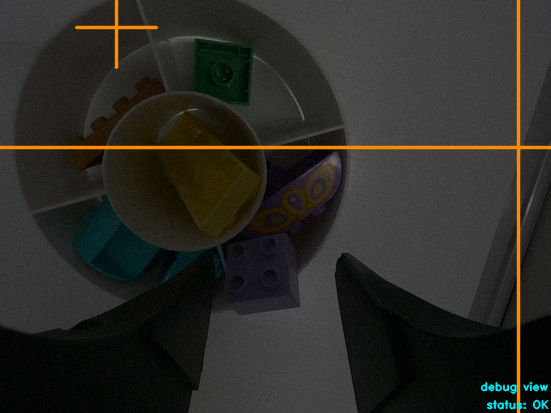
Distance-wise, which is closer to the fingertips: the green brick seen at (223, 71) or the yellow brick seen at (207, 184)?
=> yellow brick
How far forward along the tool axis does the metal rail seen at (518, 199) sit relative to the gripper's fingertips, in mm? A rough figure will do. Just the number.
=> 128
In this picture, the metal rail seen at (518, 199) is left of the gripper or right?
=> right
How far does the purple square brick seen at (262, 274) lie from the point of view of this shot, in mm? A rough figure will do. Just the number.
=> 151
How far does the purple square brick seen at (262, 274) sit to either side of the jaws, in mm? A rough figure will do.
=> left: 6
